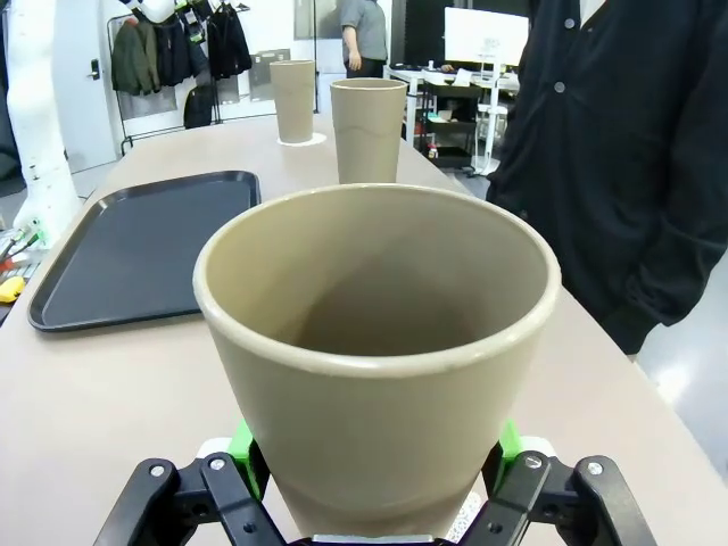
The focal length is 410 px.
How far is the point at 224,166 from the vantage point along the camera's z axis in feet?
2.176

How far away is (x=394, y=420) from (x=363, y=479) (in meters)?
0.023

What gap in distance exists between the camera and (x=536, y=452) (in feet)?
0.316

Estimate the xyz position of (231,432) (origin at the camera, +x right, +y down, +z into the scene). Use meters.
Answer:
(-0.088, 0.097, 0.252)

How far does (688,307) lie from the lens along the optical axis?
0.417 metres

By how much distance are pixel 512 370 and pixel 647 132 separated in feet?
1.646

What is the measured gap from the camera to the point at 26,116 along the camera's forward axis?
1.813ft

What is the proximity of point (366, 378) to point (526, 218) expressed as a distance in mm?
618

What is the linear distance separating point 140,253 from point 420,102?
9.146 ft

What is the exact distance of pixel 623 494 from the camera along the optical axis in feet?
0.240

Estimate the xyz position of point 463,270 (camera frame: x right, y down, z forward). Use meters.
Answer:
(0.028, -0.005, 0.116)

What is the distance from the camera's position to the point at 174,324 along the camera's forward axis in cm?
33.6

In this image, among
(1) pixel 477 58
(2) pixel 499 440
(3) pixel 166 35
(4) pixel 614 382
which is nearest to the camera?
(2) pixel 499 440

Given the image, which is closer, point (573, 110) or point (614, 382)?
point (614, 382)

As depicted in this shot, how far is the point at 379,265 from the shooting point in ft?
0.420

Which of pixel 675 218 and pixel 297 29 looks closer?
pixel 675 218

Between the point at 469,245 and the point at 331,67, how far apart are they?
4.259m

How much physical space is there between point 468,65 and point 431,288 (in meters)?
3.469

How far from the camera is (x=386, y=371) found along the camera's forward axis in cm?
6.1

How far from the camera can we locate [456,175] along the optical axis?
2.880 meters

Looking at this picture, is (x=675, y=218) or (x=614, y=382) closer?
(x=614, y=382)

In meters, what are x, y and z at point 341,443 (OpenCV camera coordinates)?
(-0.004, 0.029, 0.072)

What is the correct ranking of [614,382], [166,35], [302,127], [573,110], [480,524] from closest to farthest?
1. [480,524]
2. [614,382]
3. [573,110]
4. [302,127]
5. [166,35]
